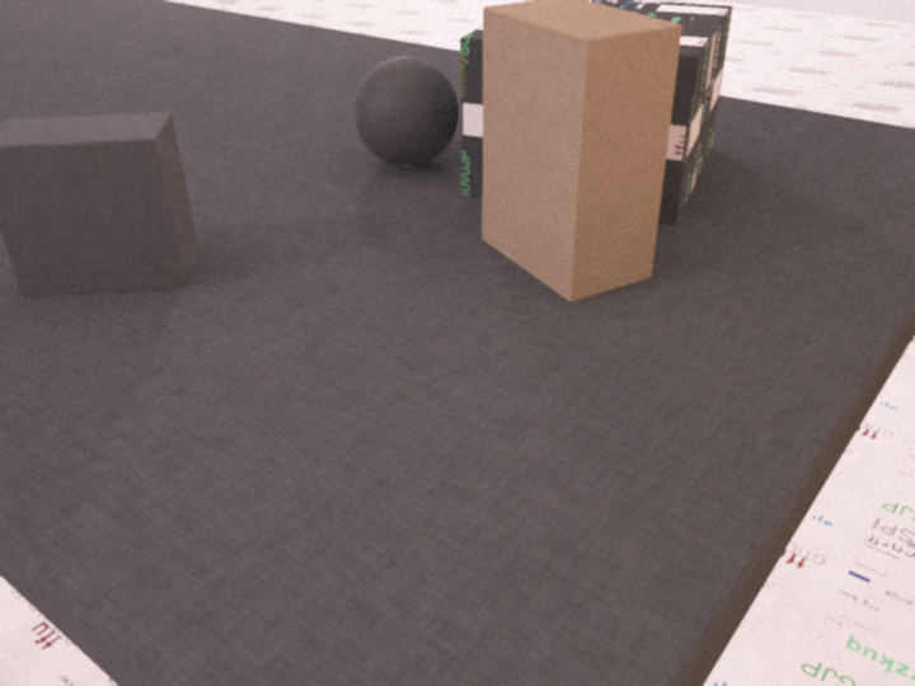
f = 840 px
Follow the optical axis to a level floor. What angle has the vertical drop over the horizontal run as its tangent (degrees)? 32°.
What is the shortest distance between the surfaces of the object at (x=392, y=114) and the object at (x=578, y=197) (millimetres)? 92 millimetres.
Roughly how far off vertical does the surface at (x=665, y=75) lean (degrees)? 0°.
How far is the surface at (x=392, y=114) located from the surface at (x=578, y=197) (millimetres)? 180 millimetres.
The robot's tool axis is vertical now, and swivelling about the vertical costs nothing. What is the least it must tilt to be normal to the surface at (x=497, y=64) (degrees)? 90°.
